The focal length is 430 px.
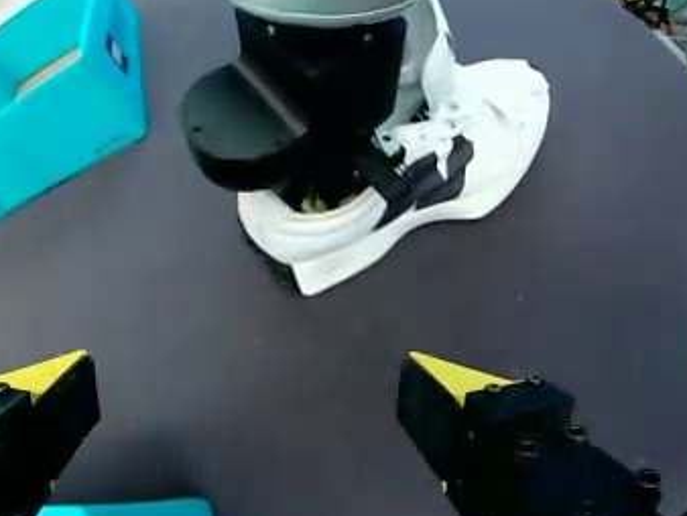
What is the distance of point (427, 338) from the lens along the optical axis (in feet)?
1.044

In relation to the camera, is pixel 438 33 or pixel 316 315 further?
pixel 316 315

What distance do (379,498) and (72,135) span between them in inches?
19.20

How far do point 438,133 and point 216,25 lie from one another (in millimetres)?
440

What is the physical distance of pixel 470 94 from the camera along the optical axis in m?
0.293

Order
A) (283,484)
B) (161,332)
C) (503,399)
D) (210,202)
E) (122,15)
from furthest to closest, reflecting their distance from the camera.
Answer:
1. (122,15)
2. (210,202)
3. (161,332)
4. (283,484)
5. (503,399)

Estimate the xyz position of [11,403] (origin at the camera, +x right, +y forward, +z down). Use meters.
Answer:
(-0.060, 0.061, 0.031)

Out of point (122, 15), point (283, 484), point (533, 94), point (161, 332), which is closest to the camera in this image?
point (283, 484)

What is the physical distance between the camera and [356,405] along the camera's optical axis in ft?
1.005

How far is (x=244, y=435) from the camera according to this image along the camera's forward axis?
0.308 m

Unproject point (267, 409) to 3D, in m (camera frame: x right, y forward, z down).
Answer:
(-0.054, 0.315, 0.118)

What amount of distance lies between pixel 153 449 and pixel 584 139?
0.472 metres

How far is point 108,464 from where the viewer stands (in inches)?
12.14

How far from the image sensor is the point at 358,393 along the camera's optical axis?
1.017 ft

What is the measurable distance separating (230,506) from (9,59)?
83.4cm

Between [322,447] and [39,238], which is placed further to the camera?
[39,238]

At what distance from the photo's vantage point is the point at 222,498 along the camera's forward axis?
28.8 centimetres

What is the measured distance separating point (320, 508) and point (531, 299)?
8.55 inches

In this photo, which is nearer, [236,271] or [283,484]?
[283,484]

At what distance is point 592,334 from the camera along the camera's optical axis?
0.291m

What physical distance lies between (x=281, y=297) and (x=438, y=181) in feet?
0.509

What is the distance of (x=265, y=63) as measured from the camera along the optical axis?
7.69 inches

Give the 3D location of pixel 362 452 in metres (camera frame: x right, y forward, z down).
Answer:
(0.020, 0.291, 0.140)
